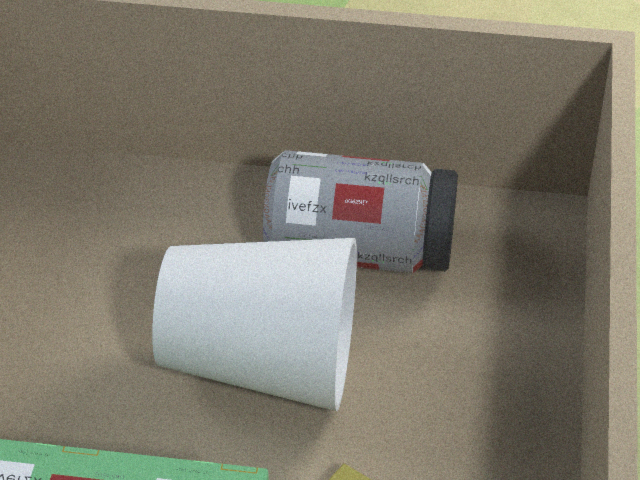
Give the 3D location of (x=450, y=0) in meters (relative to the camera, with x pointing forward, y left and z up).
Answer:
(1.120, -0.092, 0.169)

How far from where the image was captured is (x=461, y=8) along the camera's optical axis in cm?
111.3

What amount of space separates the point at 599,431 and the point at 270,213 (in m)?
0.242

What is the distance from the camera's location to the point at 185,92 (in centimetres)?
95.7

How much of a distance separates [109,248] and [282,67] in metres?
0.148

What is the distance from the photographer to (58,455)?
71.4cm

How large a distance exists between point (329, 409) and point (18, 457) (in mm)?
183

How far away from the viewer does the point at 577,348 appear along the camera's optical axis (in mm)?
883

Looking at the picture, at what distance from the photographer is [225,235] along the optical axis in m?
0.947

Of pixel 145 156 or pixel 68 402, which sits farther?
pixel 145 156

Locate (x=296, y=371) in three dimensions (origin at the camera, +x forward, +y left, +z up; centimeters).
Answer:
(80.1, 1.2, -6.6)

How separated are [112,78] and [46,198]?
8.4 cm

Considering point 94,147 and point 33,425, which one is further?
point 94,147

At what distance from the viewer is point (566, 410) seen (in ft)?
2.795

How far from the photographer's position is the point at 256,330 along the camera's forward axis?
0.799 metres

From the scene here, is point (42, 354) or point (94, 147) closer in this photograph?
point (42, 354)

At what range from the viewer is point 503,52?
2.966ft
